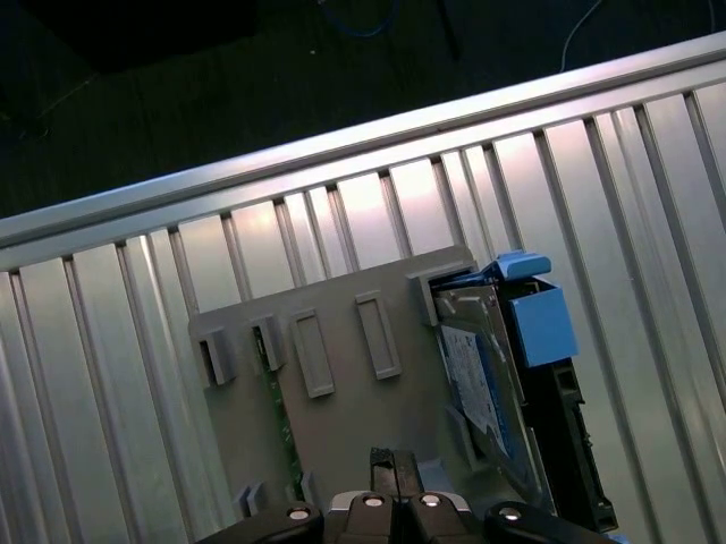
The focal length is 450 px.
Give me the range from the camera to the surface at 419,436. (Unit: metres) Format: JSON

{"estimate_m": 0.308}

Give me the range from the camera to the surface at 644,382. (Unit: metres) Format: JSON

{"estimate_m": 0.321}

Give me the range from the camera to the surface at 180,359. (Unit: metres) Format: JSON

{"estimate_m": 0.316}

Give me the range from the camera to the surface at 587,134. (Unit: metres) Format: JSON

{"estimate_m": 0.330}

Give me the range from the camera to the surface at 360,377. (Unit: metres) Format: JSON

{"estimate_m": 0.308}

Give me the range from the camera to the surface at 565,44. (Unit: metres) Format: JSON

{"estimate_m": 1.186}

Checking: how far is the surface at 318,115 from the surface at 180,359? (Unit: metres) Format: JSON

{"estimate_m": 0.961}

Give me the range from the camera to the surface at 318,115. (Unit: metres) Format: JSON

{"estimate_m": 1.151}

